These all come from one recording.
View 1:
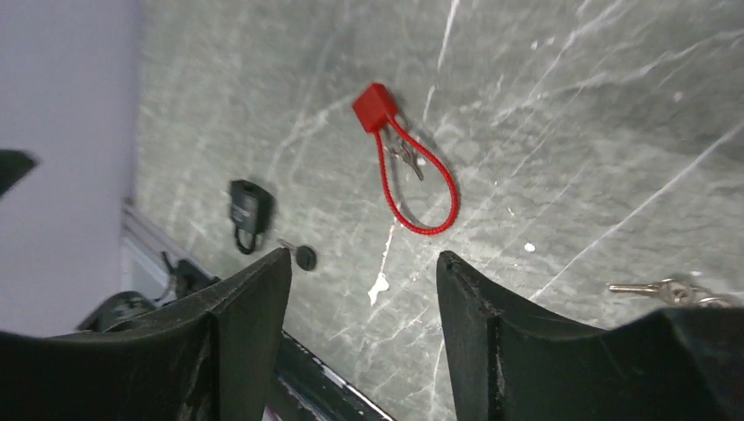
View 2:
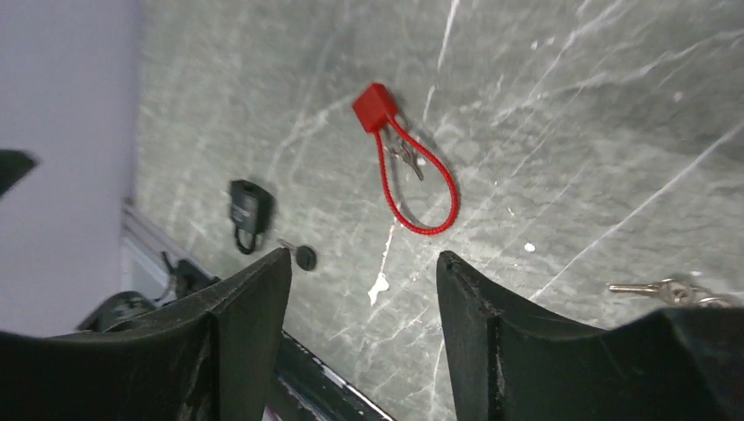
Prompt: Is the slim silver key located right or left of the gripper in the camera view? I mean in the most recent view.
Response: right

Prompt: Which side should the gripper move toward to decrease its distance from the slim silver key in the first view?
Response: right

